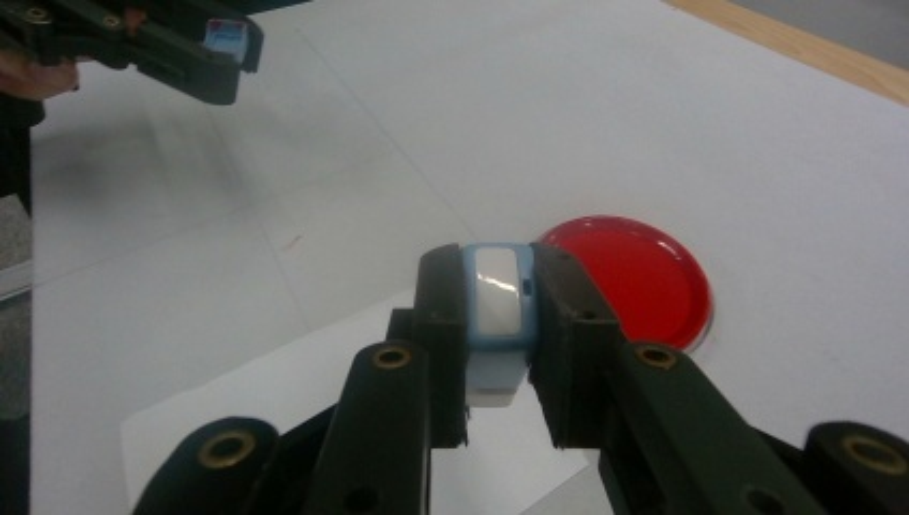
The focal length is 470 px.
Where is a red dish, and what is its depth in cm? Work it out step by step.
Location: (646, 271)
Opposite edges: (588, 217), (699, 339)
Apparent size = √((699 − 588)² + (339 − 217)²) = 165 px
Real size ≈ 7.3 cm
Depth = focal length × real size ÷ apparent size = 470 × 7.3 ÷ 165 = 20.8 cm
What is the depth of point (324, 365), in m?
0.193
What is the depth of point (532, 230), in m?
0.240
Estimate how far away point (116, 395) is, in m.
0.186
